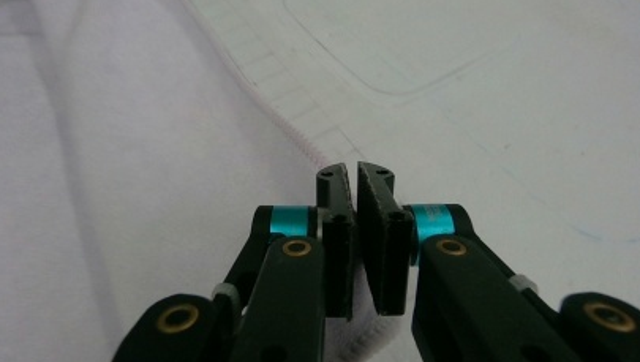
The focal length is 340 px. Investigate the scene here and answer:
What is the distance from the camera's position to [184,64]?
234mm

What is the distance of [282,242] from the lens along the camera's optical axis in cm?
7.2

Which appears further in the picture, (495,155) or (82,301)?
(495,155)

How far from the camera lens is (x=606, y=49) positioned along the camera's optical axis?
0.239 metres

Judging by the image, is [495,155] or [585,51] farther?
[585,51]

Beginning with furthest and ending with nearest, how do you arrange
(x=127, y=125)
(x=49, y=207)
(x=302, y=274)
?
(x=127, y=125)
(x=49, y=207)
(x=302, y=274)

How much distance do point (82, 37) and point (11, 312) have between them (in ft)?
0.649

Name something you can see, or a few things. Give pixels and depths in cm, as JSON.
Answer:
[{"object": "mat", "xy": [493, 92], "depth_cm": 21.8}]

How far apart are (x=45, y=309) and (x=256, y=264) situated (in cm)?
14.0

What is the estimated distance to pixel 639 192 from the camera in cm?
18.2

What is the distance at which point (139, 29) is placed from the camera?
0.838ft

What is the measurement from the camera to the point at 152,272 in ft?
0.521

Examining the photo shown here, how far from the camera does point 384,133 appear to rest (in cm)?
20.1

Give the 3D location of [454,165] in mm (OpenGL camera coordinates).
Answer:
(74, 9, -189)

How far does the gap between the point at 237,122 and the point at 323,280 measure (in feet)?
0.526

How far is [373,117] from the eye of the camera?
0.679ft

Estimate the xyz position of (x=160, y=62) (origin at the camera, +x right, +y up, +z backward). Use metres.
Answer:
(-0.111, 0.082, -0.235)

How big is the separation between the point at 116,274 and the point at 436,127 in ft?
0.610
